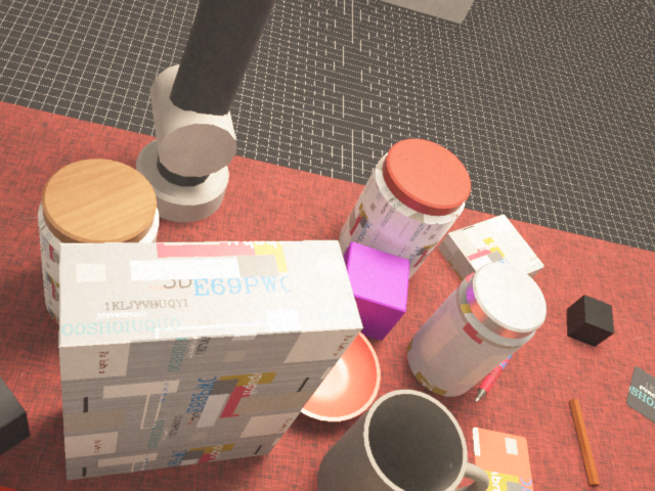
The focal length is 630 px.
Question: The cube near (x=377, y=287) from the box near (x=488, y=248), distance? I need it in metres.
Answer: Just about 0.176 m.

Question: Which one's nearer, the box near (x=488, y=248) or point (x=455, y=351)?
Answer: point (x=455, y=351)

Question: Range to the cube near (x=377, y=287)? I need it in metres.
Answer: Roughly 0.561 m.

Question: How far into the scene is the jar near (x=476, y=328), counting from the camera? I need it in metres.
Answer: The jar near (x=476, y=328) sits about 0.501 m away.

